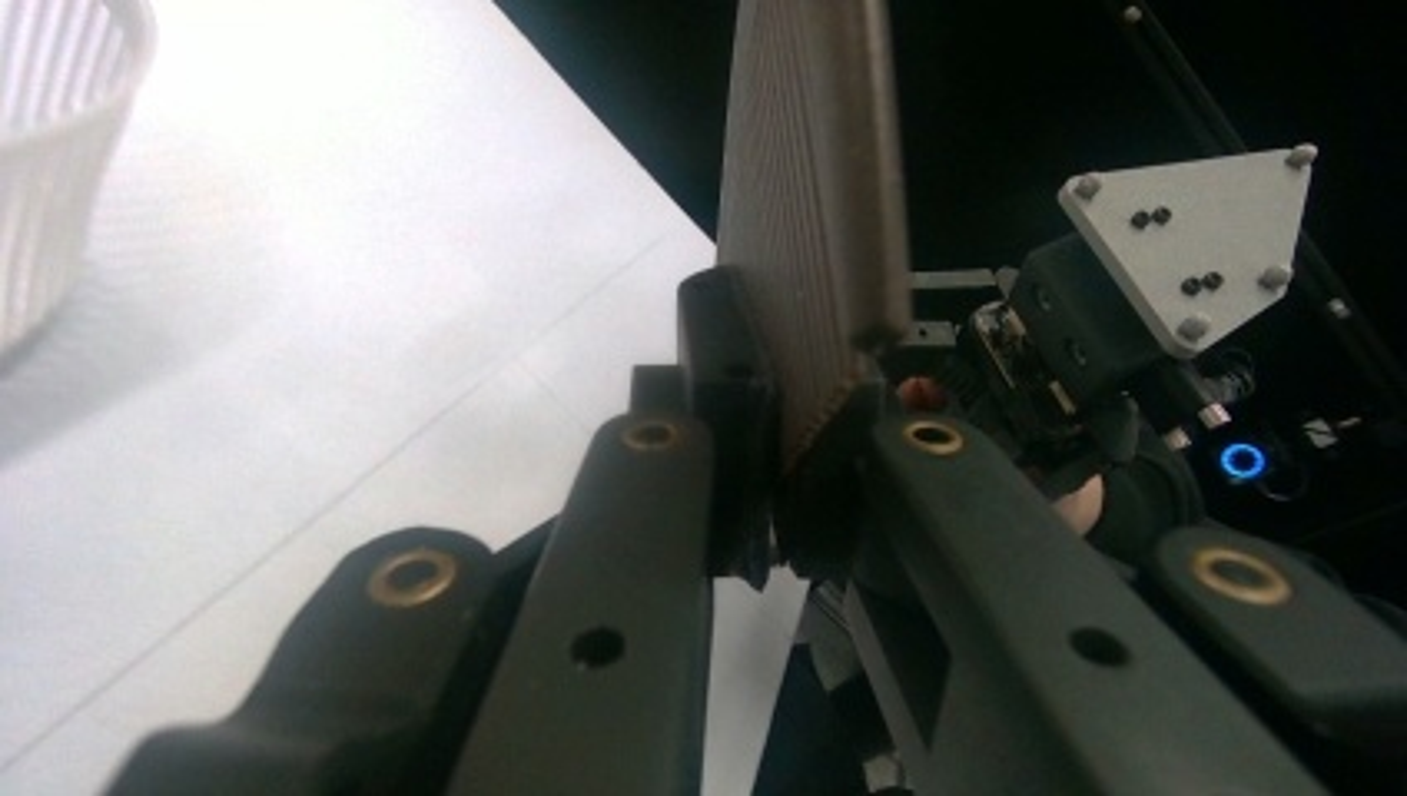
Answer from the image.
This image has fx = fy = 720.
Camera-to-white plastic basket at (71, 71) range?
~19.7 cm

